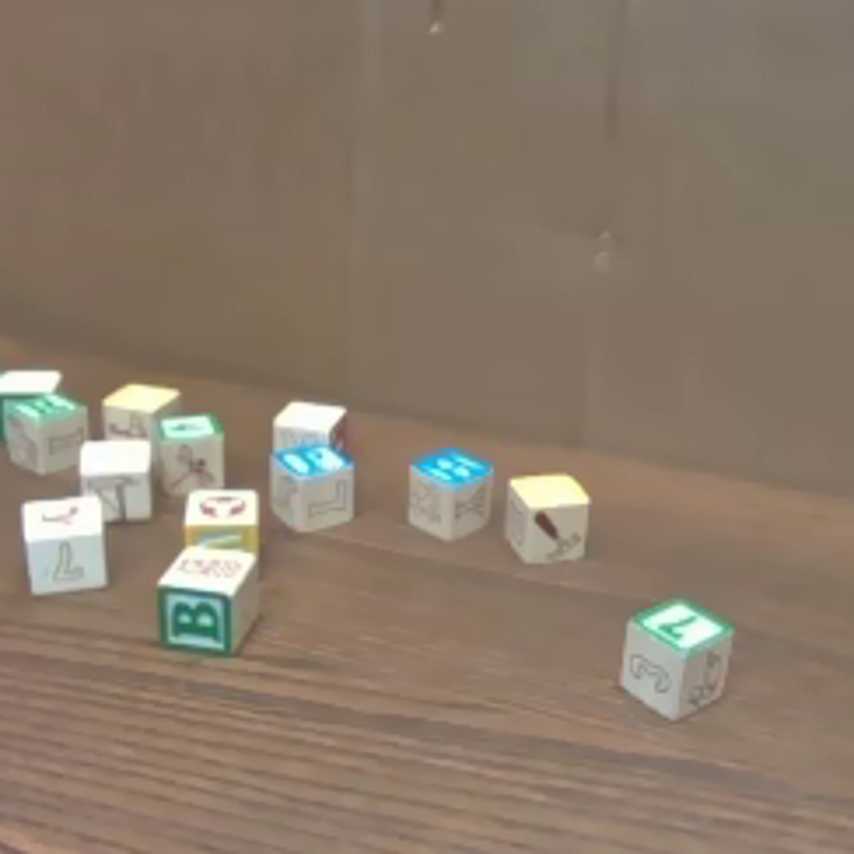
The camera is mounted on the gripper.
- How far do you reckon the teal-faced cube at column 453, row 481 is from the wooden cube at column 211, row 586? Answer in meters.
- Around 0.137 m.
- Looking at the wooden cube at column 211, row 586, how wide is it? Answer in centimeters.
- Around 3.7 cm.
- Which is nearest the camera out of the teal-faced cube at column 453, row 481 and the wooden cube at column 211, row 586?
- The wooden cube.
